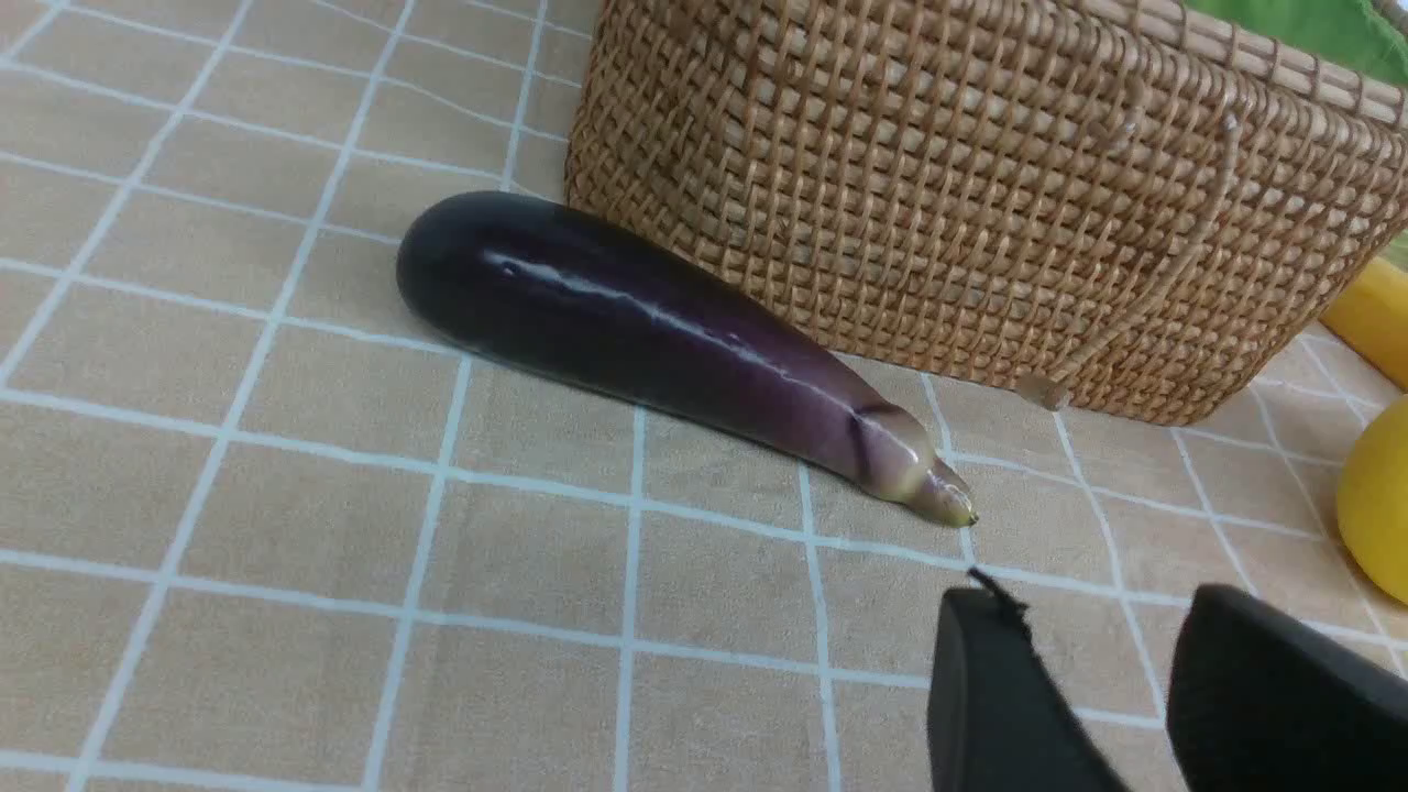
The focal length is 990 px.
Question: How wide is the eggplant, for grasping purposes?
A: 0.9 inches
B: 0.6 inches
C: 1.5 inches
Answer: C

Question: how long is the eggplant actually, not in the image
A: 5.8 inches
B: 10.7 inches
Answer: A

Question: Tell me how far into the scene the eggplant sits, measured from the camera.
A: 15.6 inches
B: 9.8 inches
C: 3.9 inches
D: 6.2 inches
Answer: B

